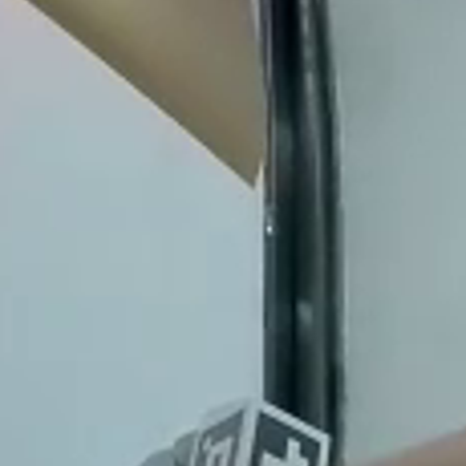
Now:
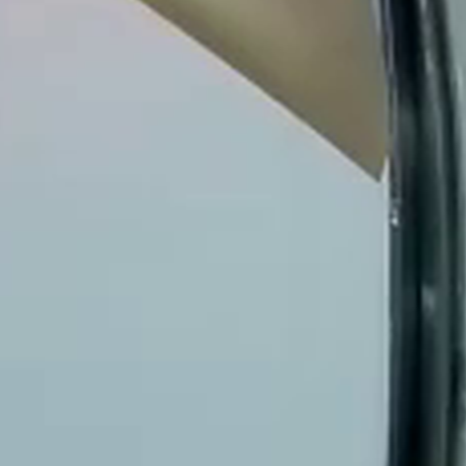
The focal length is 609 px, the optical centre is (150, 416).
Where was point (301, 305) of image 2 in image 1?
[166, 318]
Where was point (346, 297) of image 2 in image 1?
[216, 310]
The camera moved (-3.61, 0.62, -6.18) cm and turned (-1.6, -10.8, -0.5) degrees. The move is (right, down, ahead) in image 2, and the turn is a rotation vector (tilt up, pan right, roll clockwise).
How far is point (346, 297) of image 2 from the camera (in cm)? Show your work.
Same point in image 1: (216, 310)
Lens distortion: too large to triangulate
Estimated depth ≈ 75.1 cm
